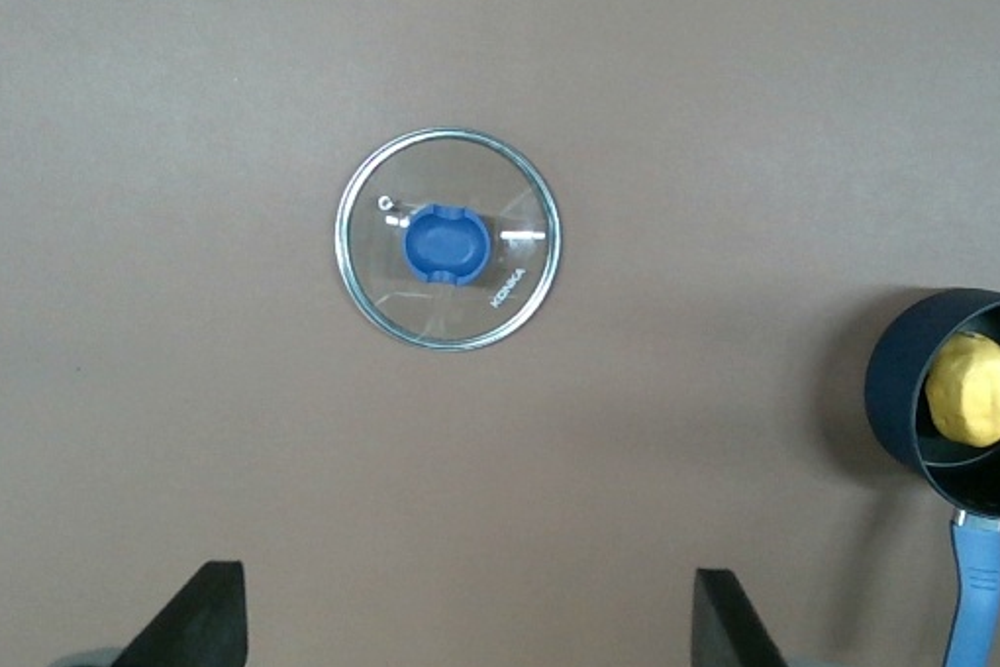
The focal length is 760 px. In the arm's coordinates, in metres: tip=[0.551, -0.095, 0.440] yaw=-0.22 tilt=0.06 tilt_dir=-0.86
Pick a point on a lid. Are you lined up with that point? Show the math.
Lid: pixel (450, 244)
Spot straight below the gripper: (480, 335)
Offset right in the image: about -0.020 m
Offset up in the image: about 0.074 m
Image right, in the arm's axes = (cos(yaw), sin(yaw)) = (cos(-0.22), sin(-0.22)) = (0.976, -0.218)
Image up, in the arm's axes = (-sin(yaw), cos(yaw)) = (0.218, 0.976)
Move = offset right * image right + offset up * image up = -0.020 * (0.976, -0.218) + 0.074 * (0.218, 0.976) = (-0.003, 0.077) m
Target = tip + move = (0.551, -0.095) + (-0.003, 0.077) = (0.548, -0.018) m
Distance to move = sqrt((-0.003)^2 + 0.077^2) = 0.077 m
Lined up (within 0.02 m)? 0.077 >= 0.02, so no
